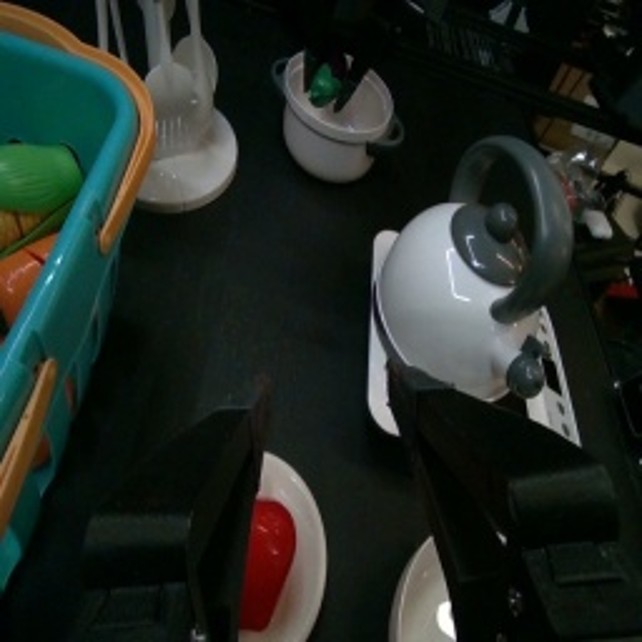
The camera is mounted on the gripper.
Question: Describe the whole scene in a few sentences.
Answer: A black gripper reaches over a dark surface set with what look like toy kitchen items. A white kettle with a grey handle sits on a white base on the right, with a small white pot and a stand of white utensils further back. On the left is a teal basket with orange handles holding colourful toy food, and a red object lies on a white dish near the gripper.

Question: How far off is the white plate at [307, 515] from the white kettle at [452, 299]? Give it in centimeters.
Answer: around 14.8 centimetres

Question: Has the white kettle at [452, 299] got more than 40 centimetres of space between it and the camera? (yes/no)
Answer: no

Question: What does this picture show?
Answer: It shows a gripper's view of a play-kitchen setup with a kettle, a pot, utensils, dishes and a basket of toy food.

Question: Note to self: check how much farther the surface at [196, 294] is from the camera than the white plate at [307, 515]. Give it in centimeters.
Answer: around 8.6 centimetres

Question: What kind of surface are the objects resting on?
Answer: A dark, black tabletop.

